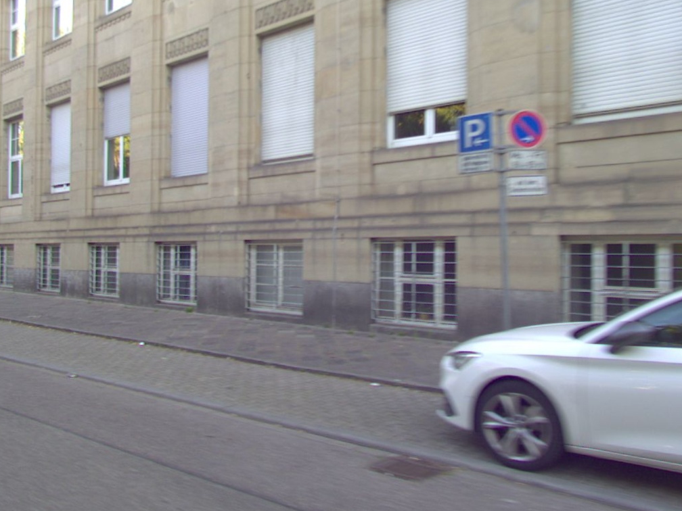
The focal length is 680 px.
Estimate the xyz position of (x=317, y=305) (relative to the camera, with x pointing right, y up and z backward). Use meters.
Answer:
(-0.42, -0.86, -12.15)

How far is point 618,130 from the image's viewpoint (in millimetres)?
8909

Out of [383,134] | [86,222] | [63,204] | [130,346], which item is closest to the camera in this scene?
[130,346]

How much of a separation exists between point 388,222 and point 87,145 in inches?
423

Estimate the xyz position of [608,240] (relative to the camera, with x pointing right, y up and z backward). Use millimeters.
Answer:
(3489, 200, -8995)

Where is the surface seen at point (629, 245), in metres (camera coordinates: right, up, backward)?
(3.70, 0.14, -8.88)

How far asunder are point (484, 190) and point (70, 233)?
12.9 metres

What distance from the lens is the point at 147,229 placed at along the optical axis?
52.4 ft

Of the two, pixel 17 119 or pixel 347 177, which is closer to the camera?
pixel 347 177

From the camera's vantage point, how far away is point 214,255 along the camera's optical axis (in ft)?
46.5

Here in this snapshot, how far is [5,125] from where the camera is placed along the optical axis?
22552mm

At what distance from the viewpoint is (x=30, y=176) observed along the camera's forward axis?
2058 centimetres

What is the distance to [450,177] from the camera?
1062cm

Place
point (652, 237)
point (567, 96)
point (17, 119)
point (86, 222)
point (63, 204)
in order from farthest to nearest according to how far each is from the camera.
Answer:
point (17, 119)
point (63, 204)
point (86, 222)
point (567, 96)
point (652, 237)

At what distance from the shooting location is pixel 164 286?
16046 mm

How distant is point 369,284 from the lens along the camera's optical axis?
11394mm

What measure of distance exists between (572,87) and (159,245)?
32.9 feet

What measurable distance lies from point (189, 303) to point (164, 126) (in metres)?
4.24

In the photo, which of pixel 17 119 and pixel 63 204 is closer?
pixel 63 204

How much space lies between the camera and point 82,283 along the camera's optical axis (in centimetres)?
1804

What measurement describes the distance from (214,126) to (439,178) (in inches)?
228

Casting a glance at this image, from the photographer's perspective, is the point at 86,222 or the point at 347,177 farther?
the point at 86,222

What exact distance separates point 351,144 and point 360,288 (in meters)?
2.45
